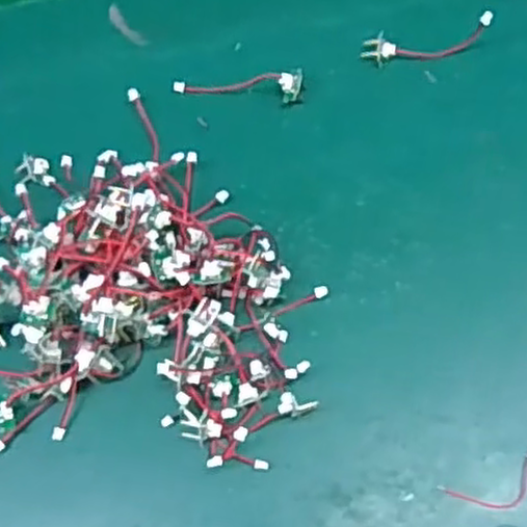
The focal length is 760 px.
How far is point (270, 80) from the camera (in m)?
0.355
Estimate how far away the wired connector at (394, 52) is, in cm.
36.2
